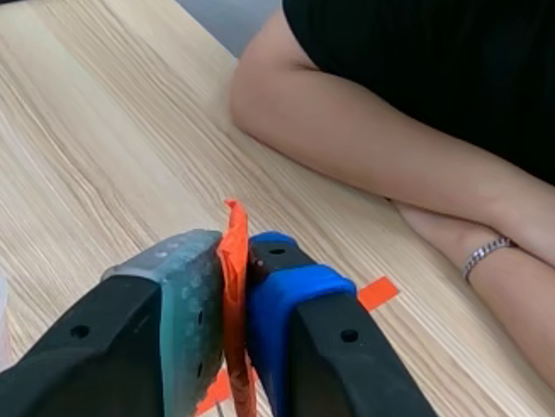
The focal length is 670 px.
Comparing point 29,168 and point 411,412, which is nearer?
point 411,412

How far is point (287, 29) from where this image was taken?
579 millimetres

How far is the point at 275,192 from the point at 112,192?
0.142m

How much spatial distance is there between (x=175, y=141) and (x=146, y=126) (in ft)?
0.109

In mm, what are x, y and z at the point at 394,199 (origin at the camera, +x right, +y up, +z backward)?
(102, 8, -581)

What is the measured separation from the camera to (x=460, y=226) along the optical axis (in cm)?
55.8

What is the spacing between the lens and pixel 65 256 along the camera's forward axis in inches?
20.60

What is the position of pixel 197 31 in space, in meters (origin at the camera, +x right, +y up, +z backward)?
(-0.088, 0.196, -0.752)

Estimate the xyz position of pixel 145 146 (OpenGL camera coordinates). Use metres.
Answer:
(-0.121, 0.056, -0.618)

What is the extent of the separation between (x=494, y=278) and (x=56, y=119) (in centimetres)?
41.5

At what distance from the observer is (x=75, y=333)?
0.087m

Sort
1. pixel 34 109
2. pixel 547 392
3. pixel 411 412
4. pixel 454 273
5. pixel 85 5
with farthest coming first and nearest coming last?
pixel 85 5
pixel 34 109
pixel 454 273
pixel 547 392
pixel 411 412

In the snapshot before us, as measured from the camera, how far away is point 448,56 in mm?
544

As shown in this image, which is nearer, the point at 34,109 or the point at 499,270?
the point at 499,270

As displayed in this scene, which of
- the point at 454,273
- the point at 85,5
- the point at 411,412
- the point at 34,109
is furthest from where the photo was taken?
the point at 85,5

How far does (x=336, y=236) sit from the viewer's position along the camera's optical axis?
22.79 inches

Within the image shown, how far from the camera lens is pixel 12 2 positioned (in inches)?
28.86

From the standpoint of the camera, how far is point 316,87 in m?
0.573

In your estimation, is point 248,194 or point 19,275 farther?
point 248,194

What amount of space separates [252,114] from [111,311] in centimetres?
52.3

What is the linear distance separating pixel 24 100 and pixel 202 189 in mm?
194

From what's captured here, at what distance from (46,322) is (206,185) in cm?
18.6

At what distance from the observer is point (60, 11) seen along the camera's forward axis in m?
0.735
